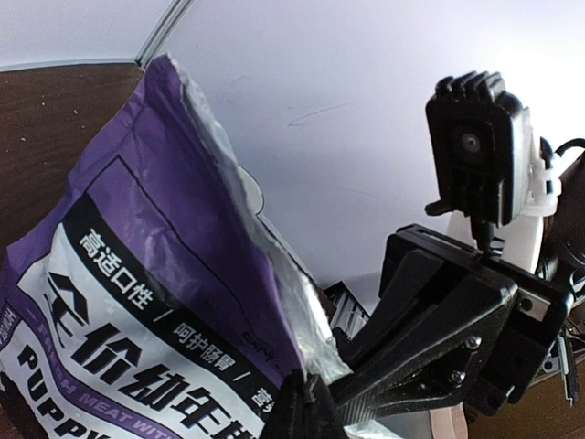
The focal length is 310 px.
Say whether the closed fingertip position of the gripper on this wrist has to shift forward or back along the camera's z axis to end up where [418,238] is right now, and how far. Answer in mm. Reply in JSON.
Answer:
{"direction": "forward", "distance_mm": 54}

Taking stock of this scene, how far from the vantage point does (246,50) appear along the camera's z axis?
537 mm

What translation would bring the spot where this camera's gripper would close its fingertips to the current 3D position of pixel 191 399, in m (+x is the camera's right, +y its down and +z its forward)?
(-0.046, 0.017, 0.015)

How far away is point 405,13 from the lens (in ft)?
1.386

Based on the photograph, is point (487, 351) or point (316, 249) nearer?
point (487, 351)

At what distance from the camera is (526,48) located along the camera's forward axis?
37.0cm

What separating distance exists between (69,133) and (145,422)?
443 millimetres

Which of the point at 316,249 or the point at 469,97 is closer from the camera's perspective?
the point at 469,97

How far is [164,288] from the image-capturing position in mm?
103

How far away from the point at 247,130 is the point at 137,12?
14.14 inches

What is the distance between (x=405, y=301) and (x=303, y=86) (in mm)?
514

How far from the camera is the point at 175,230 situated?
10.0 centimetres

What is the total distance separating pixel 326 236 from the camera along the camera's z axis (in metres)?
0.638

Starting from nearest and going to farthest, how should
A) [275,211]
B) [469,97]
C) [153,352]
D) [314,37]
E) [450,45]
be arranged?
[469,97] < [153,352] < [450,45] < [314,37] < [275,211]

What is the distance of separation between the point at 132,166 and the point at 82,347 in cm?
7.3

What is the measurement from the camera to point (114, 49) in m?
0.507

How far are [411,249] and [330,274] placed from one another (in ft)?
1.765

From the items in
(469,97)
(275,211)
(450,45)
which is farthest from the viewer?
(275,211)

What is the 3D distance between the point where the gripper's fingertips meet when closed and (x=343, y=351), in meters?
0.022

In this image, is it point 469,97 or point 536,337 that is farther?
point 536,337

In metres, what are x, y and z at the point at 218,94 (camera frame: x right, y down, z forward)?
(-0.171, -0.283, 0.592)

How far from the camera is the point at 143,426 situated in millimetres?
102

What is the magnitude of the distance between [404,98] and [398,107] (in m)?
0.020

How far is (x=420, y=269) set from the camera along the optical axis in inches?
4.88

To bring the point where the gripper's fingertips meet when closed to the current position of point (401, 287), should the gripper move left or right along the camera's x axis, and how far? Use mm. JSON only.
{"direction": "right", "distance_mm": 41}

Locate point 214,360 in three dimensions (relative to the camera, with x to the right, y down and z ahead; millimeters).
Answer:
(-33, 51, 109)

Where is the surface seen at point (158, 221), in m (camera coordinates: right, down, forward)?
(-0.049, -0.002, 0.099)
